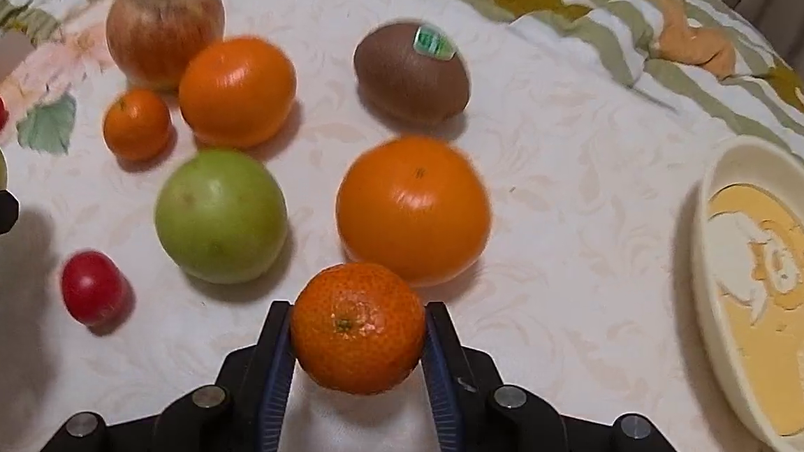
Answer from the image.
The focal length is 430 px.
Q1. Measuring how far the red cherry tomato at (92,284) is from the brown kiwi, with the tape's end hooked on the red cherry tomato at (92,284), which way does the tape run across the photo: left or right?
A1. right

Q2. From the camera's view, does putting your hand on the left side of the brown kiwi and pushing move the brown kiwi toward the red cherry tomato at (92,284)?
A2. no

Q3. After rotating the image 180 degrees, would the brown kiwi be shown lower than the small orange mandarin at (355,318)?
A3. yes

